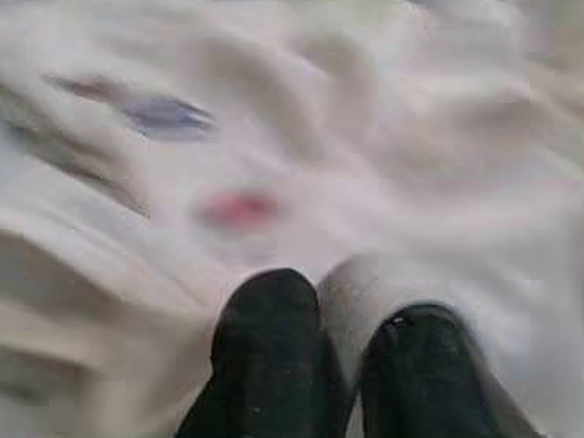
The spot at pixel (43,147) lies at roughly 30.9 cm from the camera.
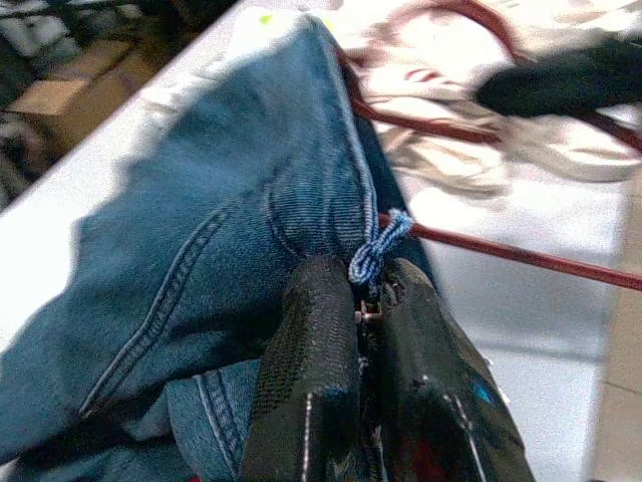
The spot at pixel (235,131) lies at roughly 17.2 cm from the camera.
